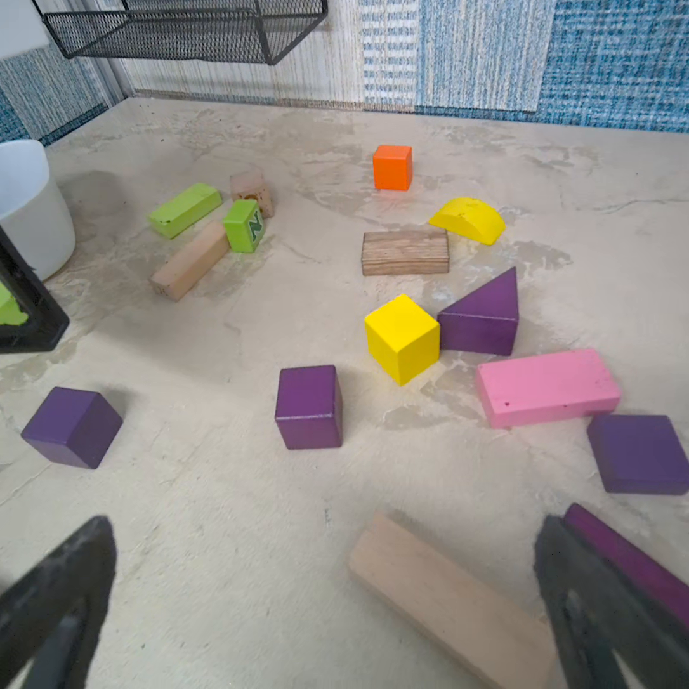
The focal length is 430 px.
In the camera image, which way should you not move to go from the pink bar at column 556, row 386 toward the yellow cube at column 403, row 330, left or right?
Right.
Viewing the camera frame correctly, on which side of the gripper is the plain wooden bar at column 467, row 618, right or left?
Right.
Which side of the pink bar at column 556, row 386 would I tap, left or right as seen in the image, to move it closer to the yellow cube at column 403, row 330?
Right.
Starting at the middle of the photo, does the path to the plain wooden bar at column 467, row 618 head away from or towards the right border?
Towards.
